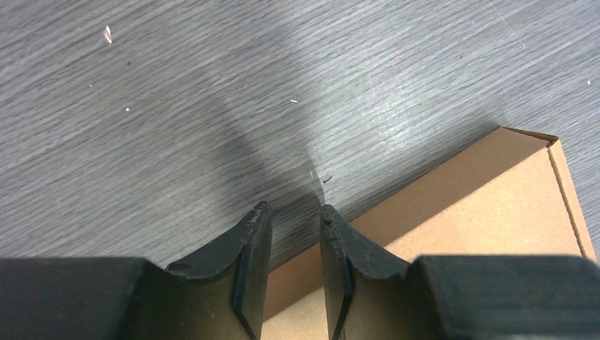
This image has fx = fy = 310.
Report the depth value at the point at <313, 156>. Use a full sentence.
The point at <313, 156> appears at a camera distance of 0.142 metres.
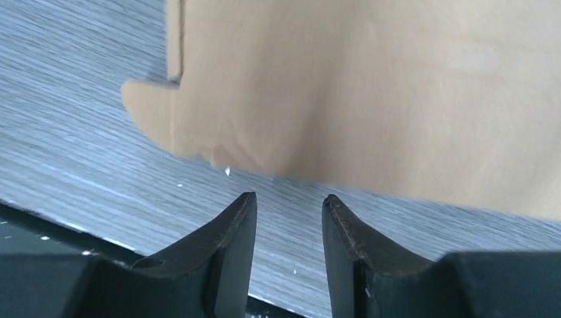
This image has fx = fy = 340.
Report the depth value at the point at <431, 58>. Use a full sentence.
The point at <431, 58> appears at a camera distance of 0.148 metres.
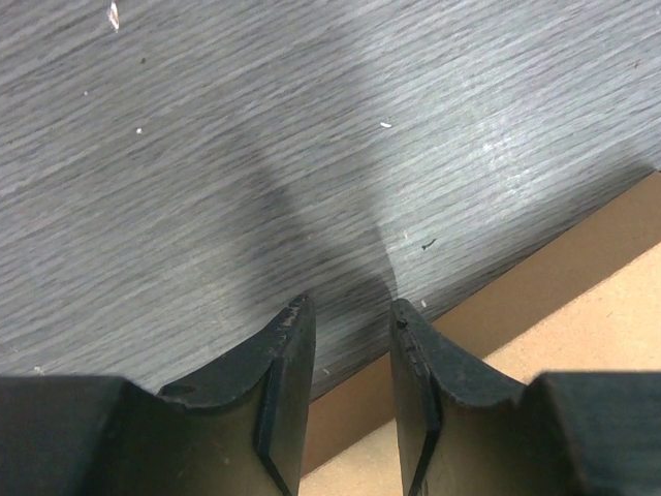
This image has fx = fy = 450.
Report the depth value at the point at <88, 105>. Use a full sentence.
The point at <88, 105> appears at a camera distance of 0.119 metres.
